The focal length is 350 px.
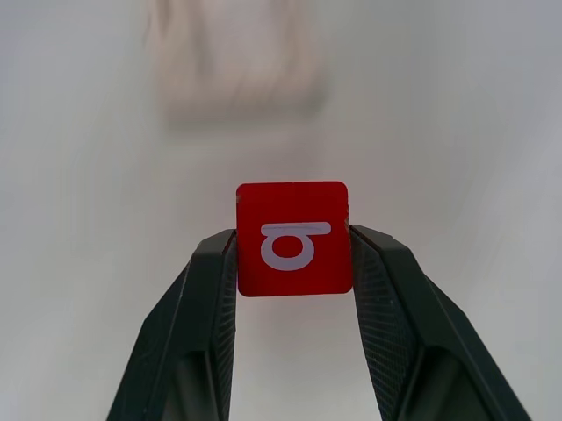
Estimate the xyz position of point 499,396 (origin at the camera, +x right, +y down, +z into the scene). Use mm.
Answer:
(35, 29, 53)

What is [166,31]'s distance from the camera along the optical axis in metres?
0.139

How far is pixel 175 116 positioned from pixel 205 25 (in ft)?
0.134

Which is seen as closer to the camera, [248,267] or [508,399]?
[508,399]

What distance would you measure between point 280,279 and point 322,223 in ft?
0.063

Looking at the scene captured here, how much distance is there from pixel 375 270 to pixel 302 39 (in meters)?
0.109

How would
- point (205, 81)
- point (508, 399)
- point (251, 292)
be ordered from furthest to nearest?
1. point (205, 81)
2. point (251, 292)
3. point (508, 399)

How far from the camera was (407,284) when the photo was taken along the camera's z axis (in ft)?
0.218

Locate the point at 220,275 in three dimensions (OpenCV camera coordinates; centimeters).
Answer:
(-1.1, 1.3, 7.1)

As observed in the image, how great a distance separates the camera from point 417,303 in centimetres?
6.3

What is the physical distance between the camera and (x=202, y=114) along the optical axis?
0.136 metres

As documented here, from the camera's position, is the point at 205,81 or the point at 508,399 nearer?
the point at 508,399

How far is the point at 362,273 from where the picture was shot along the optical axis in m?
0.086

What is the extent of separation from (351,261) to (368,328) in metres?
0.019

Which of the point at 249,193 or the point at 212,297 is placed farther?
the point at 249,193

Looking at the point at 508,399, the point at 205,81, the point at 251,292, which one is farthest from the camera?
the point at 205,81

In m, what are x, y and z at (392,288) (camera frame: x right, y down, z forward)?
(0.022, 0.015, 0.066)

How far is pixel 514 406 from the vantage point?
5.3cm

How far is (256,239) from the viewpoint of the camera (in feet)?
0.312

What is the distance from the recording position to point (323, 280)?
0.093 metres

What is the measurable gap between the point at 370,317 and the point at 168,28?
0.435 ft

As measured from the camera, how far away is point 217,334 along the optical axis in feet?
0.202
